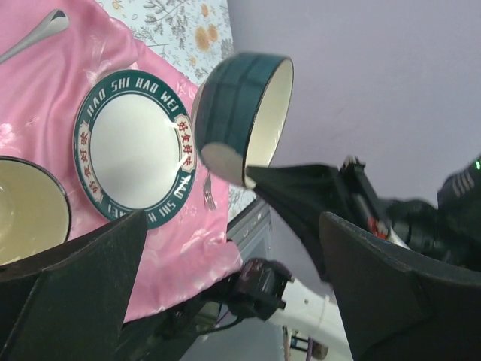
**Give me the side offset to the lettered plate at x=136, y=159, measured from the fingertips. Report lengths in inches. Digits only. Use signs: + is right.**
-5.0

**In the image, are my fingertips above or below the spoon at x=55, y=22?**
below

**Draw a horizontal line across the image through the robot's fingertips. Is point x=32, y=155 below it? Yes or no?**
no

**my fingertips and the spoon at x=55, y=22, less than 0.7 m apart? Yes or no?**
yes

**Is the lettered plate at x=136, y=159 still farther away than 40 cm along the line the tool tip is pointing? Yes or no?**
no

